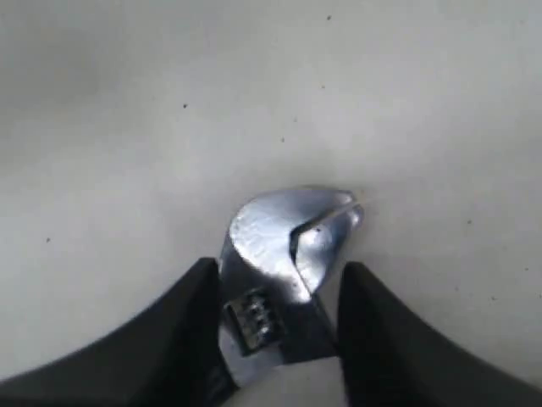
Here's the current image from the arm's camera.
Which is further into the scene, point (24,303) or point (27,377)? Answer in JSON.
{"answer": "point (24,303)"}
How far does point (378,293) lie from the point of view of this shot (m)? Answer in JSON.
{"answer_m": 0.096}
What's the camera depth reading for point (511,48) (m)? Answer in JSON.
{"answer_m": 0.127}
